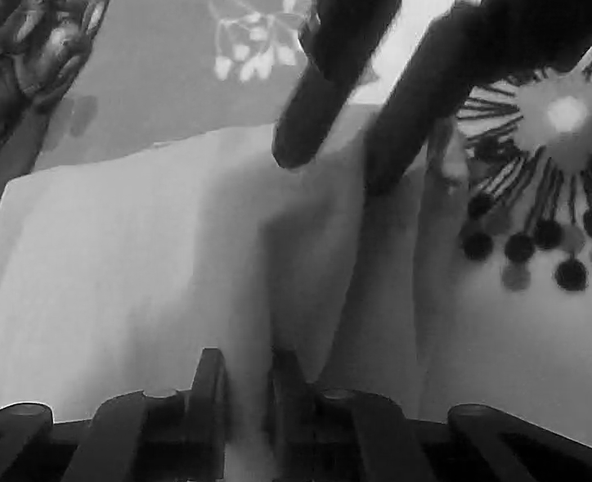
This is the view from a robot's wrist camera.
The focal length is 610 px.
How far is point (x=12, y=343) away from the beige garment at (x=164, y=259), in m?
Best guess: 0.086 meters.
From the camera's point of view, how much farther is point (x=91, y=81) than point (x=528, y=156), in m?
About 0.199 meters.
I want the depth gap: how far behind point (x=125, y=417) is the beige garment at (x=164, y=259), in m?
About 0.139 meters further away.
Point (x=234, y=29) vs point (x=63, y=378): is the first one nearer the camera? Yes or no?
no
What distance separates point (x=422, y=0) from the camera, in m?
The camera is 0.262 meters from point (x=422, y=0).
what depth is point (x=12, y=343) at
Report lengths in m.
0.247 meters from the camera.
